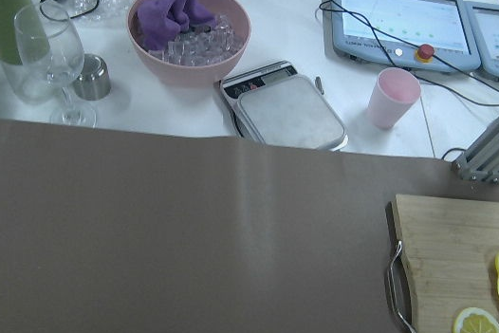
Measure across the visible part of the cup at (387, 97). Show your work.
Actual size ≈ 9.9 cm
Edges: (369, 117), (410, 74)
Size in the image = √((410 − 369)² + (117 − 74)²) = 59 px
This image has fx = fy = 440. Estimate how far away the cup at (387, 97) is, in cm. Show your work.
Depth = focal length × actual size / size in the image = 440 × 9.9 / 59 = 73.8 cm
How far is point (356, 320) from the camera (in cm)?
48.9
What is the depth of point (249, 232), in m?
0.524
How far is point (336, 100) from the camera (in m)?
0.802
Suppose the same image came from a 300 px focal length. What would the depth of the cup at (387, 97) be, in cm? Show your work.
Depth = focal length × actual size / size in the image = 300 × 9.9 / 59 = 50.3 cm
